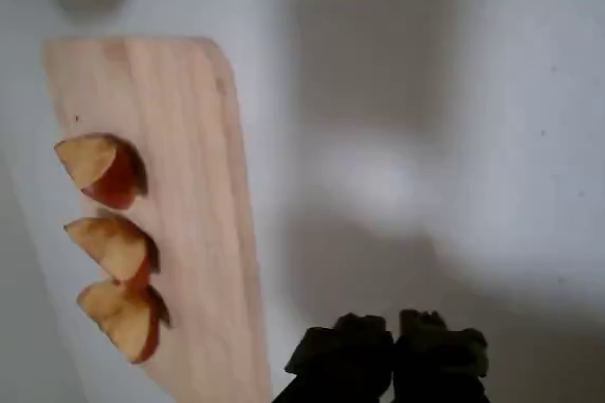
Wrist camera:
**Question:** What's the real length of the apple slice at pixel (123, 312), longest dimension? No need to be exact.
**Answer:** 39 millimetres.

